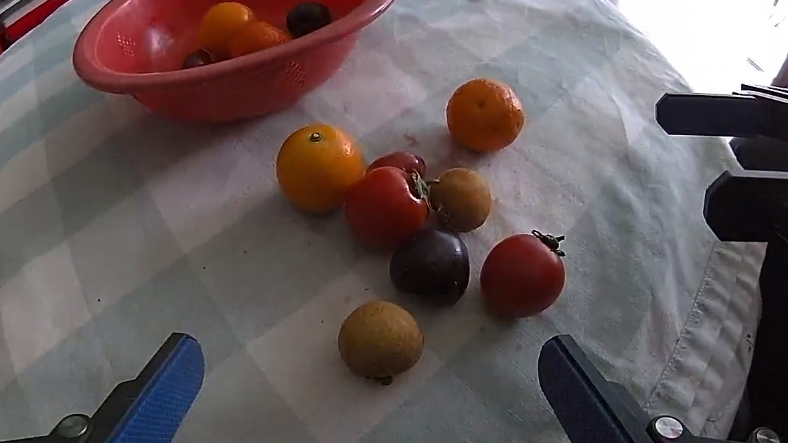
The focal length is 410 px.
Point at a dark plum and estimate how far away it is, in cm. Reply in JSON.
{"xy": [428, 266], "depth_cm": 14.6}
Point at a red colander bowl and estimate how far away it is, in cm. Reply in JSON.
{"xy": [250, 87], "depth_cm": 17.9}
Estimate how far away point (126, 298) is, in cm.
15.9
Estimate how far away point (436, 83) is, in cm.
23.9
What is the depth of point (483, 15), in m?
0.287
